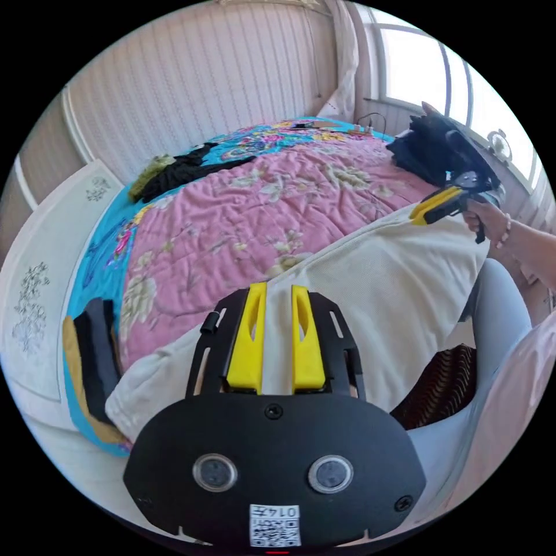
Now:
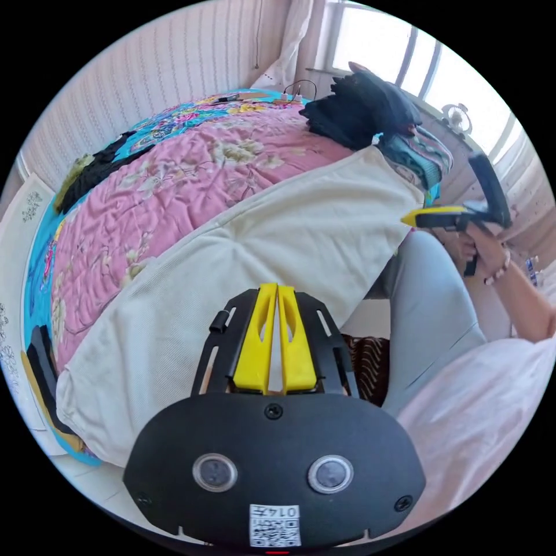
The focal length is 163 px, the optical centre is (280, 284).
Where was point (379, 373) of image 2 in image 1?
[469, 377]
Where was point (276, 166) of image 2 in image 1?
[389, 195]
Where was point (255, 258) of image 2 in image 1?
[408, 268]
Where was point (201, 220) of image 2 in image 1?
[349, 230]
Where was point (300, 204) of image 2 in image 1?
[422, 231]
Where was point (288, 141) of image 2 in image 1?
[386, 173]
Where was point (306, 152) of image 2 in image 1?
[405, 186]
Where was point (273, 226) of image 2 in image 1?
[411, 245]
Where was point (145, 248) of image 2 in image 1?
[299, 243]
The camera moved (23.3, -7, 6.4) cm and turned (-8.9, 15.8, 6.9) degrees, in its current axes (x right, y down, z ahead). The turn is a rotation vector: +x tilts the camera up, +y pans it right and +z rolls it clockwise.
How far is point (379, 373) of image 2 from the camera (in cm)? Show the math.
In image 1: (469, 377)
Lens distortion: too large to triangulate
Estimated depth ≈ 32.2 cm
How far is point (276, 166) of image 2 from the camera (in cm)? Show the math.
In image 1: (389, 195)
Lens distortion: too large to triangulate
Estimated depth ≈ 43.0 cm
